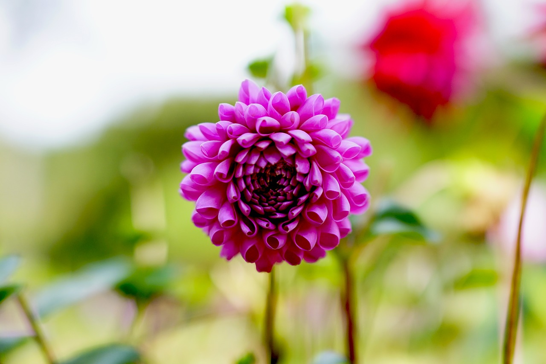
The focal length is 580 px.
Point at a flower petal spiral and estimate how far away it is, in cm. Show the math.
Location: (276, 176)
Edges: (179, 190), (364, 163)
Size in pixels = √((364 - 179)² + (190 - 163)²) = 187 px
Real size ≈ 7.9 cm
Distance = focal length · real size / size in pixels = 580 · 7.9 / 187 = 24.5 cm
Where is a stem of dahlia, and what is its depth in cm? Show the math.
Location: (270, 319)
Edges: (270, 363), (273, 266)
Size in pixels = √((273 - 270)² + (363 - 266)²) = 97 px
Real size ≈ 4.9 cm
Distance = focal length · real size / size in pixels = 580 · 4.9 / 97 = 29.3 cm
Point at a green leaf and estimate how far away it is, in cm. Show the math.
Location: (82, 285)
Edges: (36, 306), (129, 263)
Size in pixels = √((129 - 36)² + (306 - 263)²) = 102 px
Real size ≈ 6.5 cm
Distance = focal length · real size / size in pixels = 580 · 6.5 / 102 = 37.0 cm
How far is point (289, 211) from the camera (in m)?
0.243
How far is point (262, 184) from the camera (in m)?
0.248
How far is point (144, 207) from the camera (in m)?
0.457
